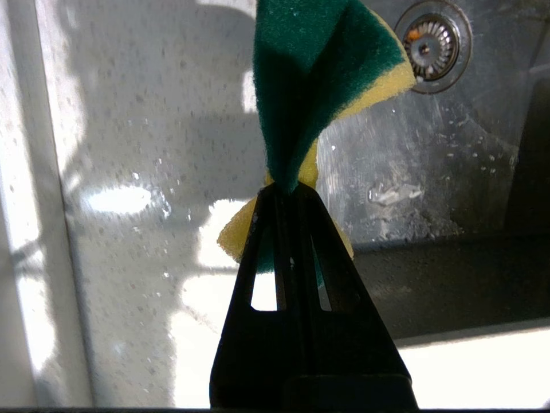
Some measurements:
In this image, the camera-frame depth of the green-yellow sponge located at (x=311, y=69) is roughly 11 centimeters.
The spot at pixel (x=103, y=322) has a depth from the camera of 25 centimeters.
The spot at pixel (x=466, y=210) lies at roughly 56 centimeters from the camera.
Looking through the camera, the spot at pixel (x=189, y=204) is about 25 centimeters away.
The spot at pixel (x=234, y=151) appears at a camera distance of 25 centimeters.
